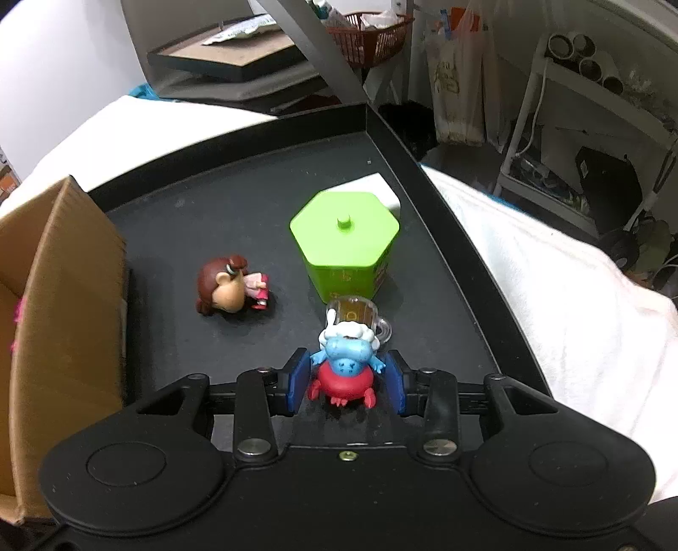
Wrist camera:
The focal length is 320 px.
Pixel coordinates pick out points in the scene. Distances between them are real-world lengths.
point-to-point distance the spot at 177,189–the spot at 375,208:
20 centimeters.
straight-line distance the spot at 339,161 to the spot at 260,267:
12 centimeters.
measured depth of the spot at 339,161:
26 centimeters.
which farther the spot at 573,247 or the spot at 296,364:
The spot at 573,247.
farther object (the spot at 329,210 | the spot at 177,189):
The spot at 177,189.
